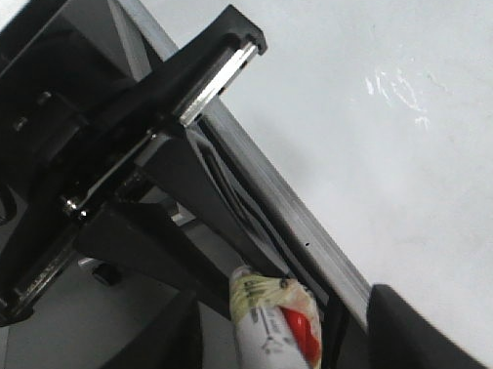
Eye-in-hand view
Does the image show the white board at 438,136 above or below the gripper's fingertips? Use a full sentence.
The white board at 438,136 appears above the gripper's fingertips in the image.
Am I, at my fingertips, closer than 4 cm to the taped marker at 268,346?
Yes
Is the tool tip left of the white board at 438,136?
Yes
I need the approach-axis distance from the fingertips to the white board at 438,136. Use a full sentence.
Along the gripper's pointing direction, the white board at 438,136 lies ahead of the fingertips by 6 in.
